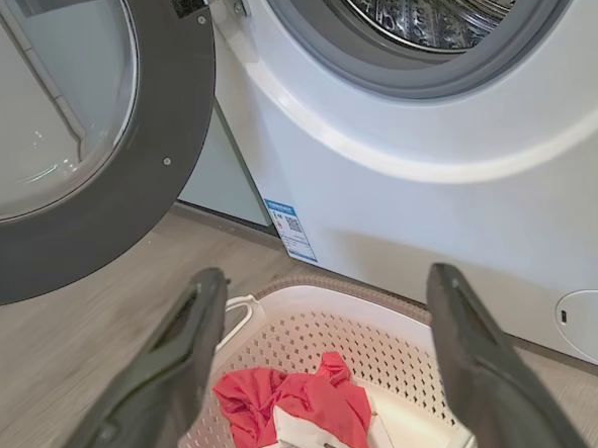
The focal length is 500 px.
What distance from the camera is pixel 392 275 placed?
652 mm

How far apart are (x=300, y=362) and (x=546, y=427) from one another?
56.8 cm

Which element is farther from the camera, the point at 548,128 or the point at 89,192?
the point at 89,192

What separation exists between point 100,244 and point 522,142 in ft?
1.408

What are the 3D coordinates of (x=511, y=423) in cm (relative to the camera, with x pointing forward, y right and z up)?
(7.2, 3.1, -2.9)

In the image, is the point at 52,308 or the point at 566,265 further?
the point at 52,308

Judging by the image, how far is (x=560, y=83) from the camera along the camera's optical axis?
1.159 ft

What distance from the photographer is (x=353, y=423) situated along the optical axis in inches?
19.38

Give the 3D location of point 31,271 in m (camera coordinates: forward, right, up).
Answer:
(0.495, -0.260, -0.046)

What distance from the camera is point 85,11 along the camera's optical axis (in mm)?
446

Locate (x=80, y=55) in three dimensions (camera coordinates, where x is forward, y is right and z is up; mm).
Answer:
(463, -204, 159)

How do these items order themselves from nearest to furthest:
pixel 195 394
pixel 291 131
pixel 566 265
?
pixel 195 394 < pixel 566 265 < pixel 291 131

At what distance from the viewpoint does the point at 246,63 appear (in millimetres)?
569

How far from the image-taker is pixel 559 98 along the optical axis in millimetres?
360

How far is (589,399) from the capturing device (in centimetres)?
50.3

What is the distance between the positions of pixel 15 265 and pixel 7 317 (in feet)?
1.932

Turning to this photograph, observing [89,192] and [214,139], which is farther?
[214,139]

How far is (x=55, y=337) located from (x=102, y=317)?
0.280ft

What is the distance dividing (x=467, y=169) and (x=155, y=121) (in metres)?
0.321

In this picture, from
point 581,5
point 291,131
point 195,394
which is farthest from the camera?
point 291,131

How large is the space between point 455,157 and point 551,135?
9.9 centimetres

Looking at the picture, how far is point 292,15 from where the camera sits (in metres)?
0.491

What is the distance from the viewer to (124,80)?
0.486 metres
